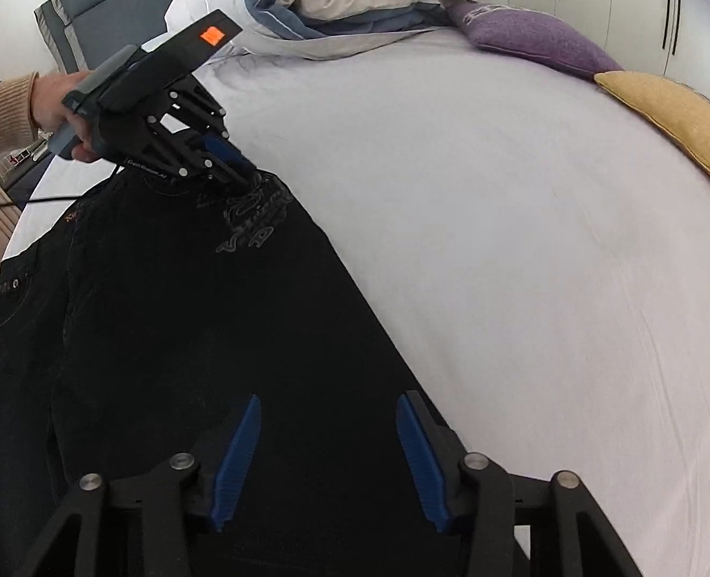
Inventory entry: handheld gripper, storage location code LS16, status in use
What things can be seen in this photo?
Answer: A black garment, a bed with a pale sheet, purple and yellow cushions, folded bedding, a hand holding a gripper, and another gripper's jaws in front.
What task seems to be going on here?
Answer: Handling or folding a black garment
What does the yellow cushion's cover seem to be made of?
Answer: Woven fabric
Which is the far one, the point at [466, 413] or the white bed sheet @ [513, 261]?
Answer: The white bed sheet @ [513, 261].
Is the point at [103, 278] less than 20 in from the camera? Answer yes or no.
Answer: Yes.
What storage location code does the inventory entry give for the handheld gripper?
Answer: The storage location code given is LS16.
